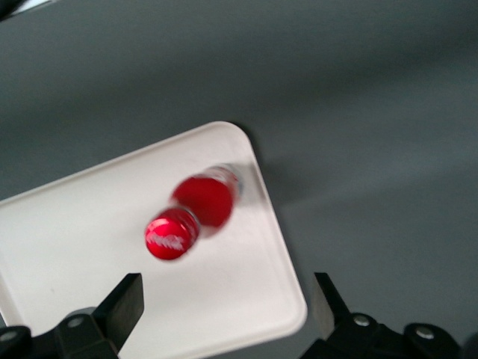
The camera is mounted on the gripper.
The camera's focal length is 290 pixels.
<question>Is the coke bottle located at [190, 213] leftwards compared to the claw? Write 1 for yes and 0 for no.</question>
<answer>1</answer>
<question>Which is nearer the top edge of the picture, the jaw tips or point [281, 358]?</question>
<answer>The jaw tips.</answer>
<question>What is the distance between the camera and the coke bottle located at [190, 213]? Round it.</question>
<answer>Roughly 8 inches.</answer>
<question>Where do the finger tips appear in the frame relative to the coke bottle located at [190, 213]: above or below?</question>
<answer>Below.</answer>
